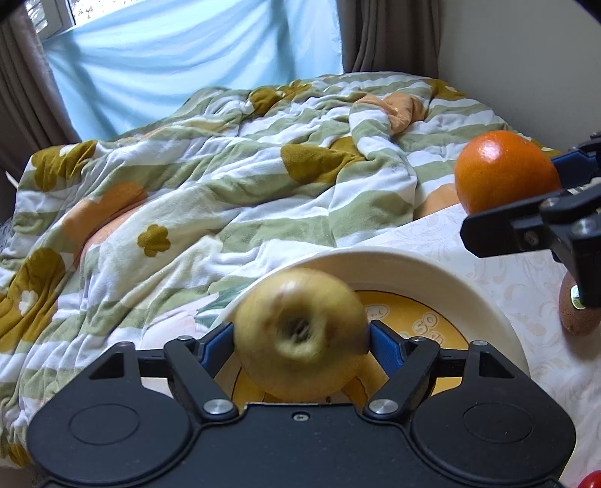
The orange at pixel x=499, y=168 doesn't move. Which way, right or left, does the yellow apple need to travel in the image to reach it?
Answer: right
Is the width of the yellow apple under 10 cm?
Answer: yes
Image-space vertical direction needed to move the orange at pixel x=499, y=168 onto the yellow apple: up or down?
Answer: down
